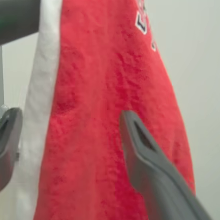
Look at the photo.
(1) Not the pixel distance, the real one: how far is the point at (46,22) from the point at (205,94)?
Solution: 57.6cm.
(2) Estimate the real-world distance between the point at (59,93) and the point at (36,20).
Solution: 2.9cm.
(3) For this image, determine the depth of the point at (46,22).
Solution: 9.0cm.
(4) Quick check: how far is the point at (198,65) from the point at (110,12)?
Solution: 53.3cm.
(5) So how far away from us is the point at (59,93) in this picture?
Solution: 9.6cm.
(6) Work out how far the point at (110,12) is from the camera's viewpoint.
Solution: 10.5cm.
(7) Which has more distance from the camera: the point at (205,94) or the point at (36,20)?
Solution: The point at (205,94).
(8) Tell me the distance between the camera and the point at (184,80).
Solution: 61.7cm.
